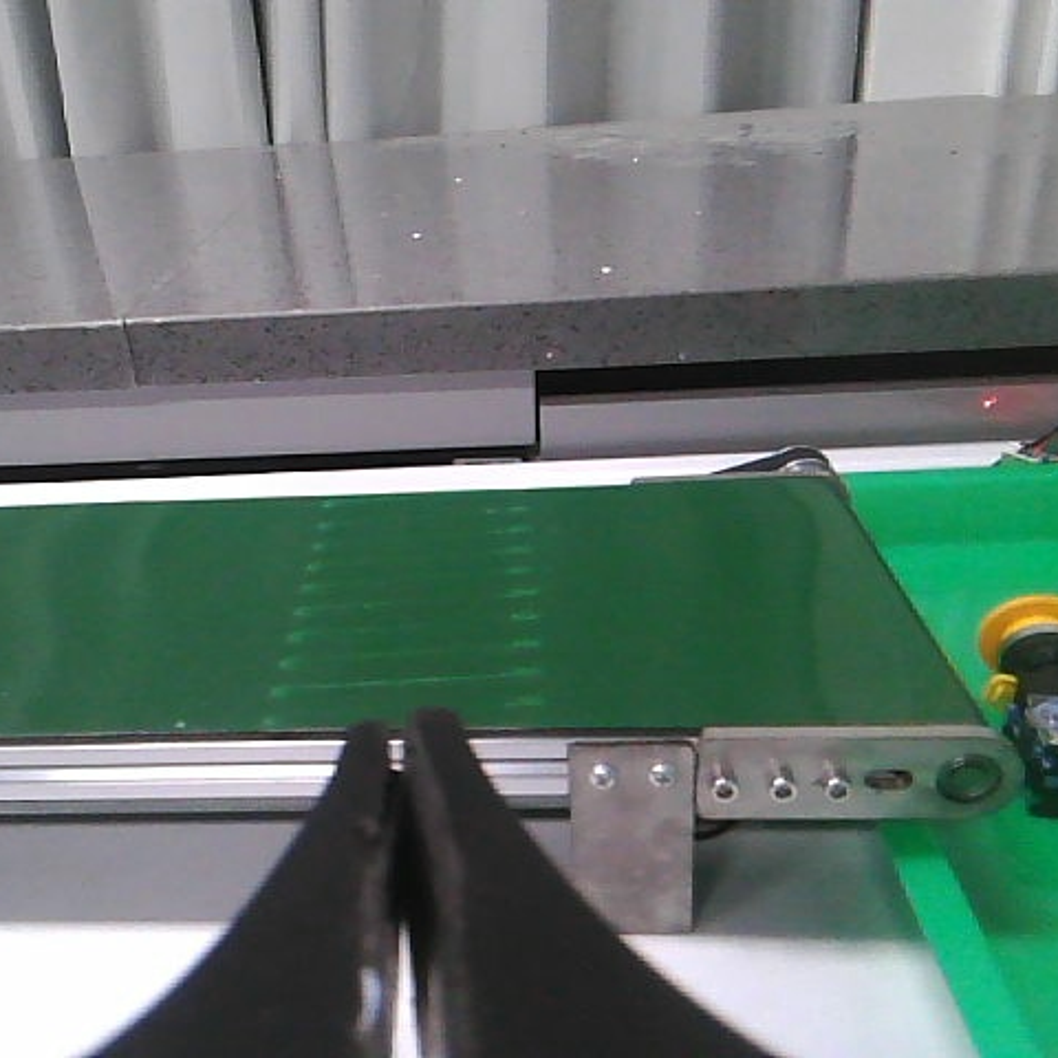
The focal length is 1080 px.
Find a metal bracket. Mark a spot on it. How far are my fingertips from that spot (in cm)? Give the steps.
Where the fingertips would meet: at (419, 801), depth ≈ 11.7 cm
Metal bracket: at (631, 787), depth ≈ 29.7 cm
Forward = object depth − fingertip depth = 29.7 − 11.7 = 18.0 cm
Right of the fingertips ≈ 6.2 cm
Down from the fingertips ≈ 4.6 cm
Straight-line distance = √(forward² + right² + down²) = √(18.0² + 6.2² + 4.6²) = 19.6 cm
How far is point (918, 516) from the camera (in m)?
0.490
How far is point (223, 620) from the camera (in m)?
0.360
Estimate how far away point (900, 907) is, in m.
0.322
